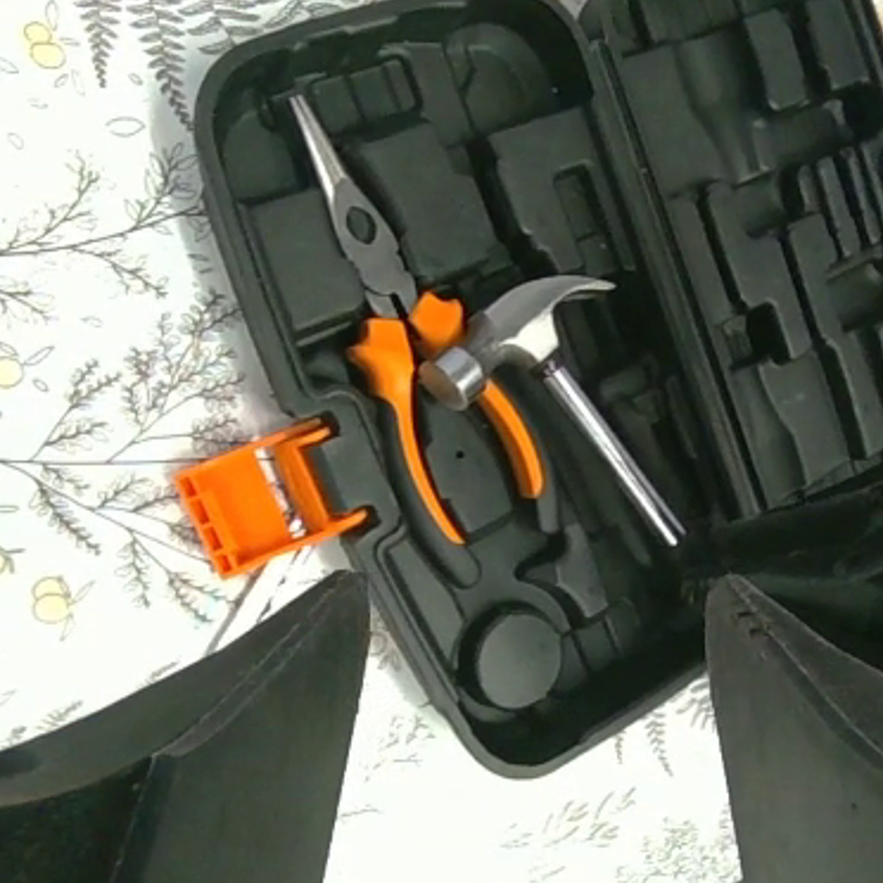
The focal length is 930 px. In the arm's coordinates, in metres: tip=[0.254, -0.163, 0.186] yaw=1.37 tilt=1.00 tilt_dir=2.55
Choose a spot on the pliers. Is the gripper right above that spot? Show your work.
Pliers: at (411, 316)
Where the gripper would land: (272, 537)
Error right in the picture ≈ 0.040 m
Error up in the picture ≈ 0.070 m
Picture right, in the arm's axes = (cos(yaw), sin(yaw)) = (cos(1.37), sin(1.37)) = (0.199, 0.980)
Picture up, in the arm's axes = (-sin(yaw), cos(yaw)) = (-0.980, 0.199)
Move = error right * picture right + error up * picture up = 0.040 * (0.199, 0.980) + 0.070 * (-0.980, 0.199) = (-0.061, 0.053) m
Target = tip + move = (0.254, -0.163) + (-0.061, 0.053) = (0.193, -0.110) m
Length of the move = sqrt((-0.061)^2 + 0.053^2) = 0.081 m
Lined up (within 0.02 m)? 0.081 >= 0.02, so no
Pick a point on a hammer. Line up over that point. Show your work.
Hammer: at (511, 331)
Where the gripper would land: (272, 537)
Error right in the picture ≈ 0.067 m
Error up in the picture ≈ 0.066 m
Picture right, in the arm's axes = (cos(yaw), sin(yaw)) = (cos(1.37), sin(1.37)) = (0.199, 0.980)
Picture up, in the arm's axes = (-sin(yaw), cos(yaw)) = (-0.980, 0.199)
Move = error right * picture right + error up * picture up = 0.067 * (0.199, 0.980) + 0.066 * (-0.980, 0.199) = (-0.051, 0.079) m
Target = tip + move = (0.254, -0.163) + (-0.051, 0.079) = (0.203, -0.084) m
Length of the move = sqrt((-0.051)^2 + 0.079^2) = 0.094 m
Lined up already (within 0.02 m)? 0.094 >= 0.02, so no
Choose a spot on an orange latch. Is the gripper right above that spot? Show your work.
Orange latch: at (243, 521)
Where the gripper would land: (272, 537)
Error right in the picture ≈ -0.009 m
Error up in the picture ≈ 0.005 m
Picture right, in the arm's axes = (cos(yaw), sin(yaw)) = (cos(1.37), sin(1.37)) = (0.199, 0.980)
Picture up, in the arm's axes = (-sin(yaw), cos(yaw)) = (-0.980, 0.199)
Move = error right * picture right + error up * picture up = -0.009 * (0.199, 0.980) + 0.005 * (-0.980, 0.199) = (-0.007, -0.008) m
Target = tip + move = (0.254, -0.163) + (-0.007, -0.008) = (0.247, -0.171) m
Length of the move = sqrt((-0.007)^2 + (-0.008)^2) = 0.011 m
Lined up (within 0.02 m)? 0.011 < 0.02, so yes
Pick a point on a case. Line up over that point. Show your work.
Case: at (701, 145)
Where the gripper would land: (272, 537)
Error right in the picture ≈ 0.163 m
Error up in the picture ≈ 0.152 m
Picture right, in the arm's axes = (cos(yaw), sin(yaw)) = (cos(1.37), sin(1.37)) = (0.199, 0.980)
Picture up, in the arm's axes = (-sin(yaw), cos(yaw)) = (-0.980, 0.199)
Move = error right * picture right + error up * picture up = 0.163 * (0.199, 0.980) + 0.152 * (-0.980, 0.199) = (-0.117, 0.190) m
Target = tip + move = (0.254, -0.163) + (-0.117, 0.190) = (0.137, 0.027) m
Length of the move = sqrt((-0.117)^2 + 0.190^2) = 0.223 m
Lined up already (within 0.02 m)? 0.223 >= 0.02, so no
